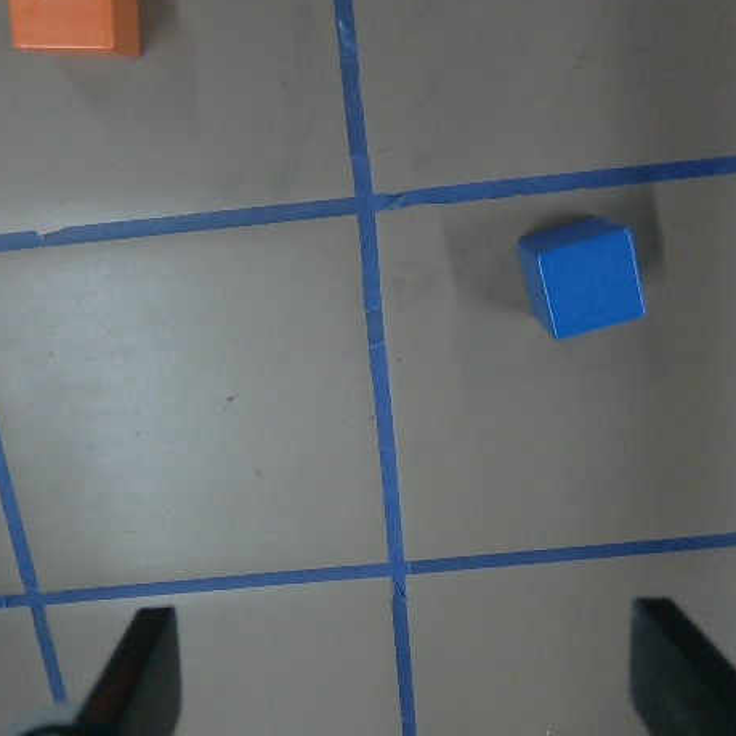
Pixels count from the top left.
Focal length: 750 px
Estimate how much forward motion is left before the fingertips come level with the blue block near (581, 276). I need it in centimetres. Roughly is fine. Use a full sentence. Moving straight along its axis, the tool tip reaches the level of the blue block near (581, 276) after 23 centimetres.
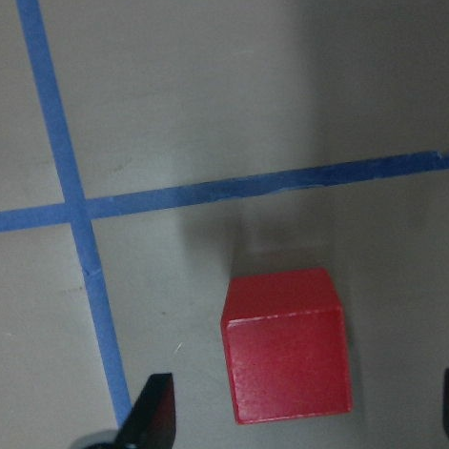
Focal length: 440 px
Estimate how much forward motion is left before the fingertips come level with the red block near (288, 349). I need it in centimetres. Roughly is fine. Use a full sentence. Moving straight along its axis, the tool tip reaches the level of the red block near (288, 349) after 2 centimetres.
